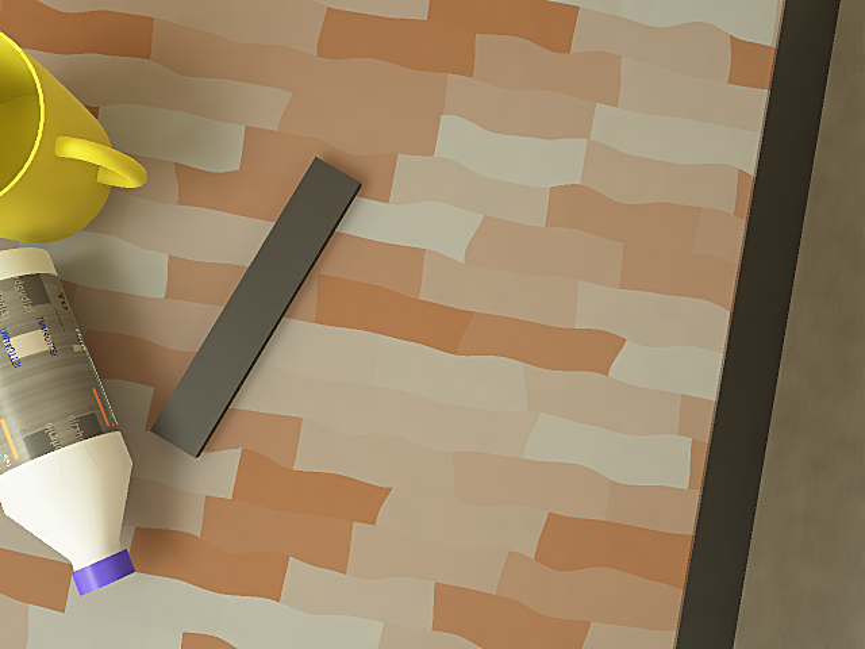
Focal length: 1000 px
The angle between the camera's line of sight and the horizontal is 85°.
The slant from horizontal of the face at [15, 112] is 0°.
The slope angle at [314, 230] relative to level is 0°.
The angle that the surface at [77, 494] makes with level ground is 39°.
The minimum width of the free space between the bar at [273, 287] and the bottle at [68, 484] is 1.6 centimeters.
